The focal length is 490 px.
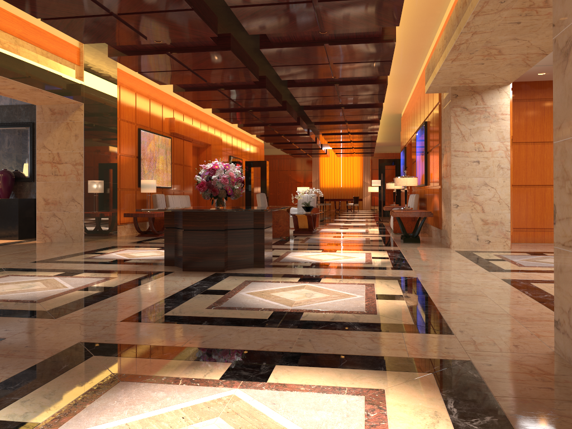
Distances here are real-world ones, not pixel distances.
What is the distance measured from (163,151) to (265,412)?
12177 millimetres

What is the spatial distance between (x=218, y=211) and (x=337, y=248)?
3.20 meters

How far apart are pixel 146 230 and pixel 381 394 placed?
9.96 meters

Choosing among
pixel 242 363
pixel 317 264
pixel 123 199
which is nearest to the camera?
pixel 242 363

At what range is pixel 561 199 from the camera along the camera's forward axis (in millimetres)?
2735

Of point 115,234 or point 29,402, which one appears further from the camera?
point 115,234

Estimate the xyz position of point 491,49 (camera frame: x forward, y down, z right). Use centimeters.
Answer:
(623, -183, 259)

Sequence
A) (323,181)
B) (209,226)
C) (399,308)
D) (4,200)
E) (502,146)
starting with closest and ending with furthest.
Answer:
1. (399,308)
2. (209,226)
3. (502,146)
4. (4,200)
5. (323,181)

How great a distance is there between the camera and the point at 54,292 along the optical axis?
4.63 m

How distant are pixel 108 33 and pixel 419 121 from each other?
8167mm

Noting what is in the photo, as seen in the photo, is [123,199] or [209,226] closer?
[209,226]

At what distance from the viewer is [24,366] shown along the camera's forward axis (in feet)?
8.53

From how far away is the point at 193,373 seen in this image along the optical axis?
97.9 inches

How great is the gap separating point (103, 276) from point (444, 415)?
447cm

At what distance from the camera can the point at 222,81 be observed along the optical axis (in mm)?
10295

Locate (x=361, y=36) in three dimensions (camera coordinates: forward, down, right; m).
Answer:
(7.68, -2.46, 1.17)

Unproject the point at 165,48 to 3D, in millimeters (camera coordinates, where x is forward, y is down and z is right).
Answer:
(8279, -2448, -2023)

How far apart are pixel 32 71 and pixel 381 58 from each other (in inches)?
232

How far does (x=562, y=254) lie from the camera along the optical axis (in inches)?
107

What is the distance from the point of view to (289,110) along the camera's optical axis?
1426cm

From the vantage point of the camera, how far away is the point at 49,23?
22.4 feet

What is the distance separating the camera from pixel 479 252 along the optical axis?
7.83 meters

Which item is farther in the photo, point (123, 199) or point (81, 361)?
point (123, 199)
